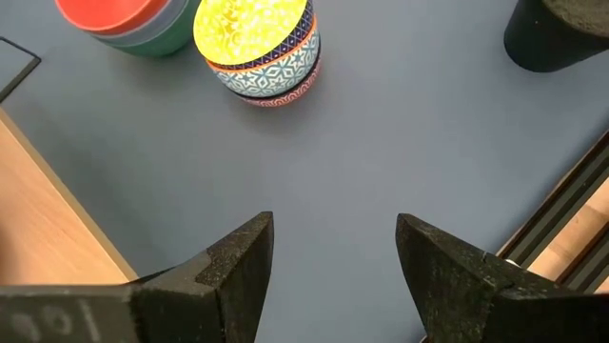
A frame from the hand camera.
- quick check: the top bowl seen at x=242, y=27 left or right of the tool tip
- left
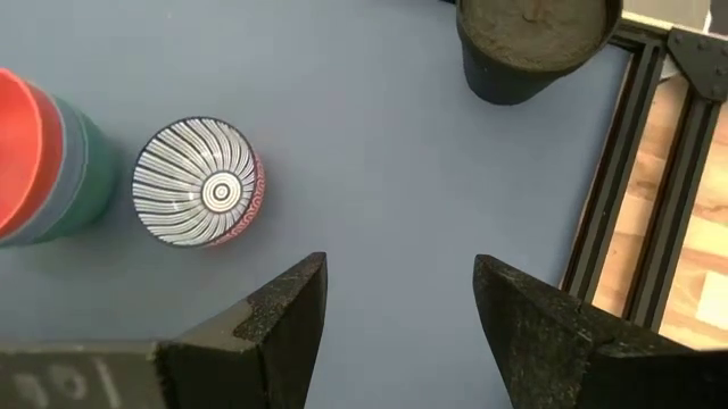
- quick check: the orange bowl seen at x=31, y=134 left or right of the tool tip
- left
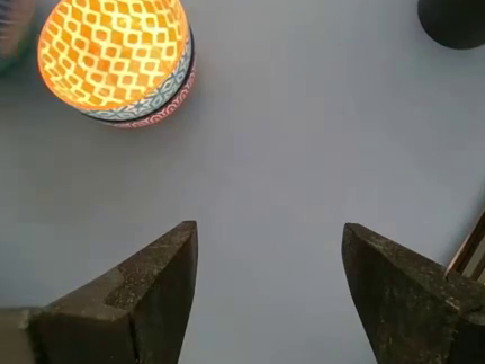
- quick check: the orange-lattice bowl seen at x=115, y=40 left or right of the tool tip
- left
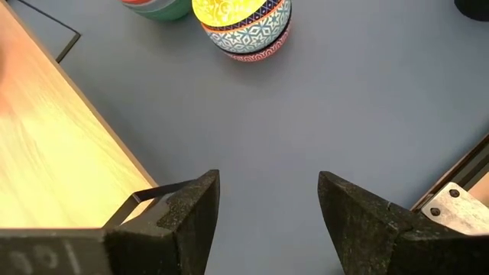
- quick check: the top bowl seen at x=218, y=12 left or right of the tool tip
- left
